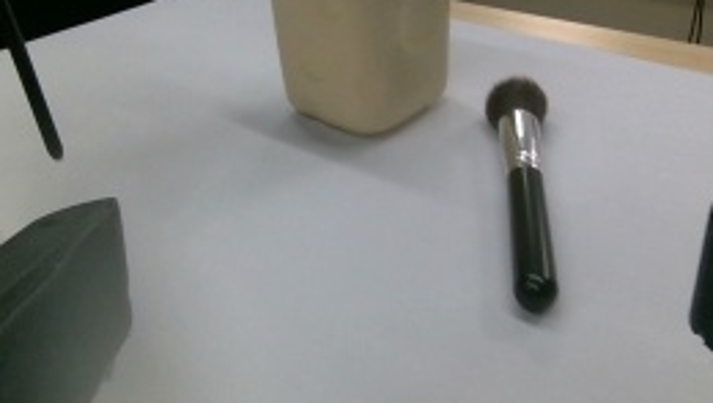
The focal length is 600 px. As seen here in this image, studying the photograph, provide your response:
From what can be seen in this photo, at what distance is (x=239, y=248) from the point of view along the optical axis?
270mm

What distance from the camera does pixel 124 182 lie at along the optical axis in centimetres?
32.2

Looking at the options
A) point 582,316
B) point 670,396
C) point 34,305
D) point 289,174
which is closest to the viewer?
point 34,305

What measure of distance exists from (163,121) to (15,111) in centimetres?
12.0

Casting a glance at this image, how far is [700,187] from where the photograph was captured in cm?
28.0

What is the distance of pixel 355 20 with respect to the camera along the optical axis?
29.4cm

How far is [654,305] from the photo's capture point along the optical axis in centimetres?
22.4

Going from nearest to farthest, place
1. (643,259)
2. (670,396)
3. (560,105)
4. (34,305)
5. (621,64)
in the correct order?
(34,305), (670,396), (643,259), (560,105), (621,64)

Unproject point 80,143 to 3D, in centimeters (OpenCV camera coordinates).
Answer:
(-16.9, -3.6, 36.3)

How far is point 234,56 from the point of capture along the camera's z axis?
463 millimetres

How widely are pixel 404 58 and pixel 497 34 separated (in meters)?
0.167

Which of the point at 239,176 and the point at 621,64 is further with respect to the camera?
the point at 621,64

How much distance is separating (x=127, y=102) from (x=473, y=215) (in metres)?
0.260

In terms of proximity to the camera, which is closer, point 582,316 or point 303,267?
point 582,316

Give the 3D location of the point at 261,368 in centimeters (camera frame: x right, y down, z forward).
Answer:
(-3.4, 6.0, 21.5)

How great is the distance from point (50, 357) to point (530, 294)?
18.4 centimetres

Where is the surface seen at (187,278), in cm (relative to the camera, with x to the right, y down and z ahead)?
(-7.2, 3.3, 25.6)

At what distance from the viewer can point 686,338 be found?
0.210 meters

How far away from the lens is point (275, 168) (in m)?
0.323

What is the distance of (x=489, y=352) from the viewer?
0.213 m

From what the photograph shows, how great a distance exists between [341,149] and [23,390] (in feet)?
0.915

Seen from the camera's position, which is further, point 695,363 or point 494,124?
point 494,124

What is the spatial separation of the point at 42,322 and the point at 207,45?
1.499 feet
